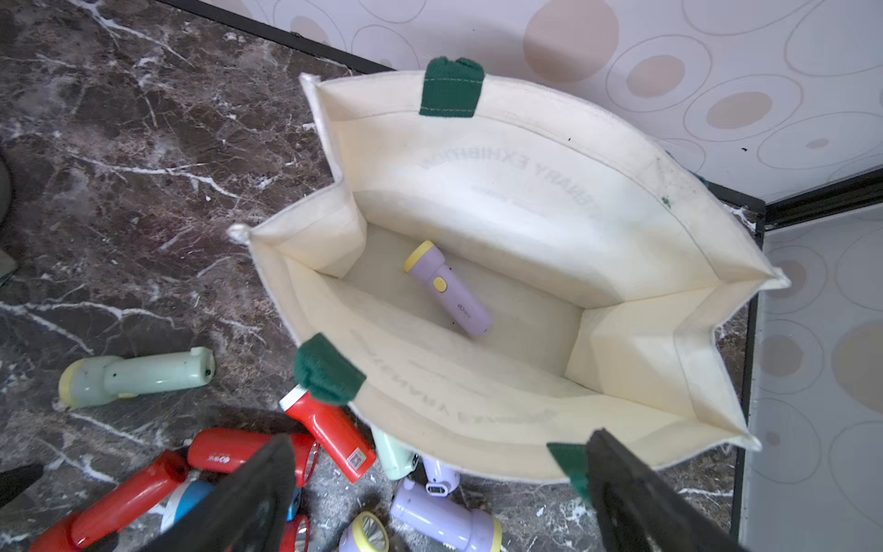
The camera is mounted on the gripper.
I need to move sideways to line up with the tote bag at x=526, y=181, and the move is 2.9 in to the right.
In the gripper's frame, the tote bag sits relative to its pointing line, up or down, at 1.3 in up.
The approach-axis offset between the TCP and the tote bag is 8.5 in.
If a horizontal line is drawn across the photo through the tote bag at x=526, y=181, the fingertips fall below it.
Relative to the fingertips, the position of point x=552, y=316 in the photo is higher.
